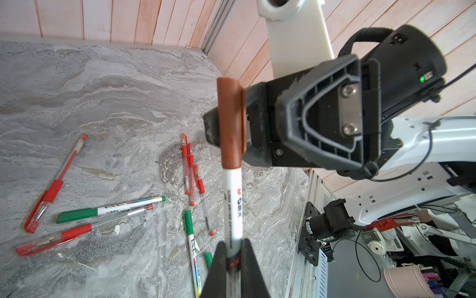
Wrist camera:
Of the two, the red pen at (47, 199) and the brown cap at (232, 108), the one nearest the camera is the brown cap.
